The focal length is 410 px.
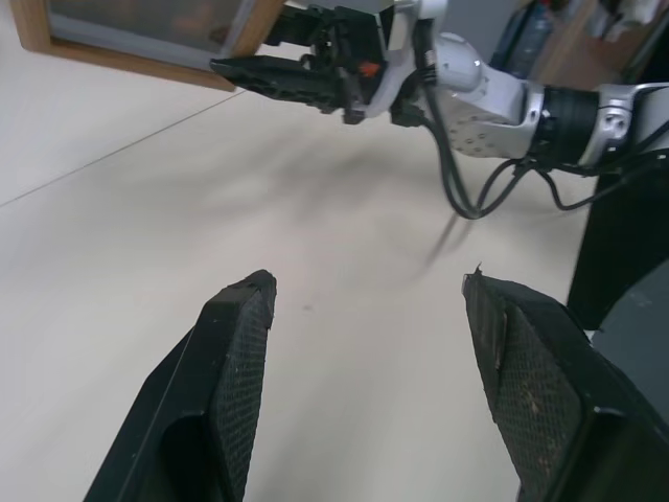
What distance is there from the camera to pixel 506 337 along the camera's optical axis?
0.078 m

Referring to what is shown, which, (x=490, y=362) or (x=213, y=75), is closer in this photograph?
(x=490, y=362)

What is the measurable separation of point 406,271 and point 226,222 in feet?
0.464

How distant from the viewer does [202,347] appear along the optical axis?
0.068 metres

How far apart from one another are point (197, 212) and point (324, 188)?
0.110m

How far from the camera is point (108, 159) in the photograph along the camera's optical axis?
333 millimetres

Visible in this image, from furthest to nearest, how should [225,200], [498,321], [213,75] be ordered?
[225,200], [213,75], [498,321]

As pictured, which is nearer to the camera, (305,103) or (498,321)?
(498,321)

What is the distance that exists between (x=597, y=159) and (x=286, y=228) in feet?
0.784

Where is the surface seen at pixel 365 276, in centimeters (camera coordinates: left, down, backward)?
(-2.3, 1.7, -30.3)

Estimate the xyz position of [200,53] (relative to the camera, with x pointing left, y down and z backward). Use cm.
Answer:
(8.1, -12.0, -24.6)

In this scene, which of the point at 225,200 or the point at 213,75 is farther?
the point at 225,200

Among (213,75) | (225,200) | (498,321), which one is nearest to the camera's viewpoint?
(498,321)

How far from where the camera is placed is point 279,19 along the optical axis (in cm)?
25.3

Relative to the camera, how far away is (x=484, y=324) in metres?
0.089

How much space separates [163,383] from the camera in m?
0.064

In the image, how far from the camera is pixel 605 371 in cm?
6.1

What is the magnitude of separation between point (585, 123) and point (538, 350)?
0.297 meters

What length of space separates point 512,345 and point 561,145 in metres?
0.286

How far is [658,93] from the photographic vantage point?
11.29 inches

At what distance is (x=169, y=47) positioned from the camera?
241 millimetres

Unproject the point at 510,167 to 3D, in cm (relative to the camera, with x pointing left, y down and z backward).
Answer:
(-18.4, -8.9, -42.9)

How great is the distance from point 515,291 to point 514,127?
260 mm
